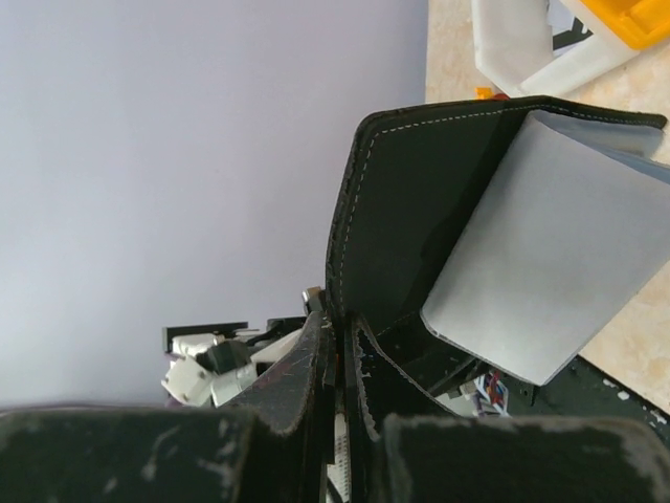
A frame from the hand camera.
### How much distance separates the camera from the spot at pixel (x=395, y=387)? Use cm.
Close to 8.3 cm.

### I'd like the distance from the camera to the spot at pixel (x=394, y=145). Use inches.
It's about 4.6 in away.

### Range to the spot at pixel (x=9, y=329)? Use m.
Approximately 0.732 m.

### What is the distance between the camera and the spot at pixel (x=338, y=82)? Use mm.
The spot at pixel (x=338, y=82) sits about 731 mm away.

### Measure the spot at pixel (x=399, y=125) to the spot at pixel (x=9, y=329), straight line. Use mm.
Estimated: 830 mm.

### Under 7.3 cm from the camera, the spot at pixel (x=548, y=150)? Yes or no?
no

